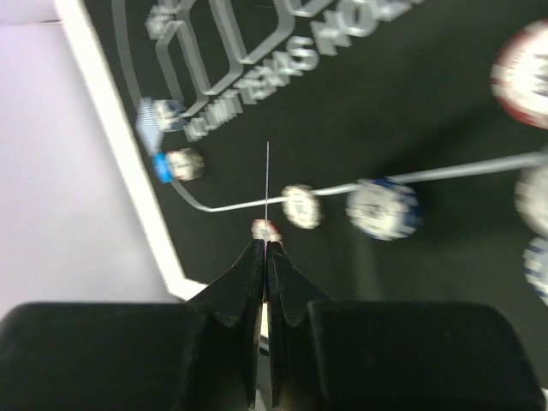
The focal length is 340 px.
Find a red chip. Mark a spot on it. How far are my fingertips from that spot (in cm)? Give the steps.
Where the fingertips would meet: pixel (265, 246), depth ≈ 14.9 cm
Red chip: pixel (520, 68), depth ≈ 14.4 cm
Ahead = object depth - fingertip depth = 14.4 - 14.9 = -0.5 cm
Right of the fingertips ≈ 11.0 cm
Down from the fingertips ≈ -7.7 cm
Straight-line distance = sqrt(ahead^2 + right^2 + down^2) = sqrt((-0.5)^2 + 11.0^2 + (-7.7)^2) = 13.4 cm
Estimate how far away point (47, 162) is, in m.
0.745
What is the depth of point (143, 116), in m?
0.556
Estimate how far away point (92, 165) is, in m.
0.795
